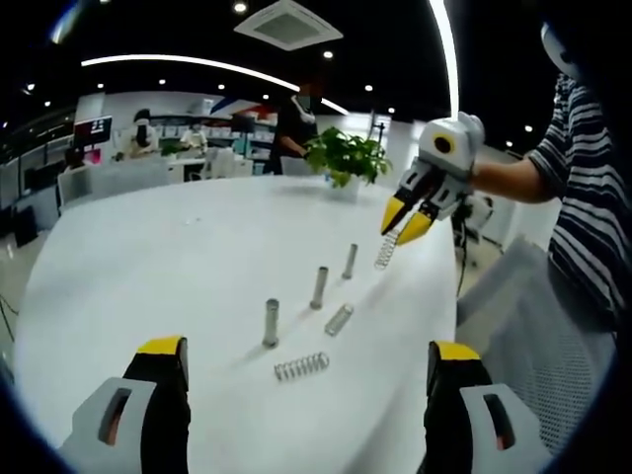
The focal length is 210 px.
Query: Please determine whether the spot at pixel (251,263) is closer to the camera than the spot at pixel (242,101).
Result: Yep.
Query: Report the depth difference of the spot at pixel (292,207) with respect to the spot at pixel (418,355). Measure in mm.
Result: by 484 mm
Query: The spot at pixel (471,149) vs the spot at pixel (342,423), which is nearer the lens?
Result: Looks like the spot at pixel (342,423).
